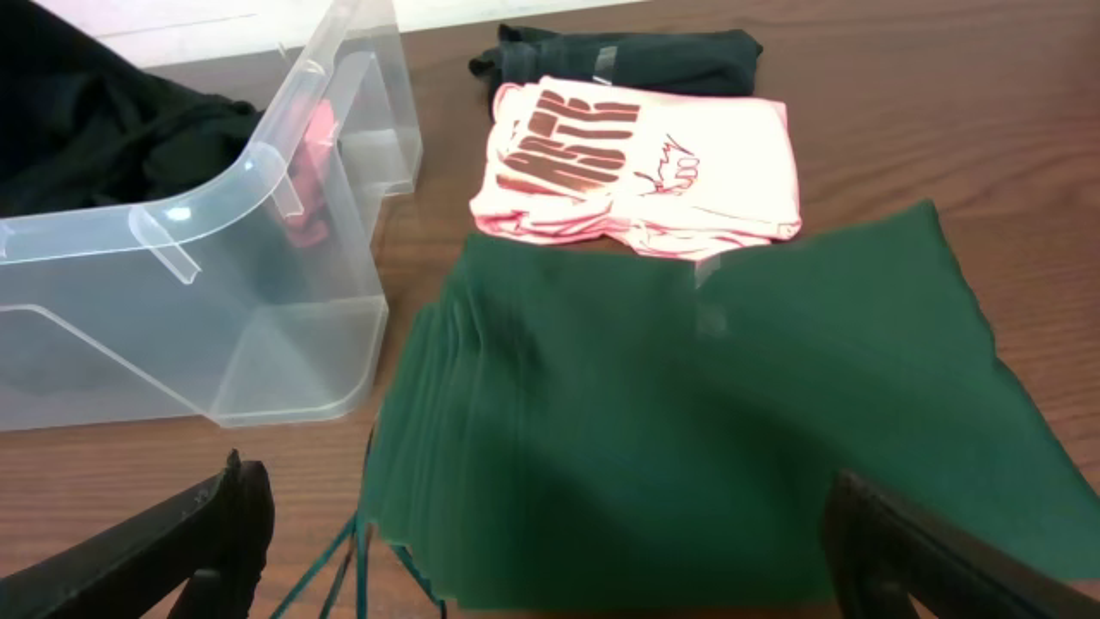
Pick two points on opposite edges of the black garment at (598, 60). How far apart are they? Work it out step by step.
Physical size ~ 22.4 cm
Edge pixels: (469, 64), (756, 56)
Size in the image = sqrt((756 - 469)**2 + (64 - 56)**2) = 287 px
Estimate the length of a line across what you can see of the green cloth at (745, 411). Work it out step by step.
Physical size ~ 24.0 cm
Edge pixels: (375, 438), (1023, 391)
Size in the image = sqrt((1023 - 375)**2 + (438 - 391)**2) = 650 px
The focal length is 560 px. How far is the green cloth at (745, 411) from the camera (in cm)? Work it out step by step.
Distance = focal length * physical size / size in the image = 560 * 24.0 / 650 = 20.7 cm
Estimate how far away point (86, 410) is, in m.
0.262
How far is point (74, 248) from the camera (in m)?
0.165
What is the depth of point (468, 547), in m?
0.187
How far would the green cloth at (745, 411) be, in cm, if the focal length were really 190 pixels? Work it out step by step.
Distance = focal length * physical size / size in the image = 190 * 24.0 / 650 = 7.0 cm
